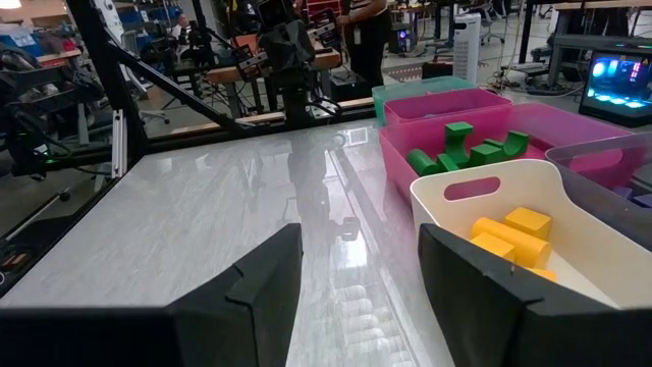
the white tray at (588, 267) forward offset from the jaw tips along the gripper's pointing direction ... 13.3 centimetres
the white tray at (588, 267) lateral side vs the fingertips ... Right
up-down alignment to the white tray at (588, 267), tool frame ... Down: 10.3 centimetres
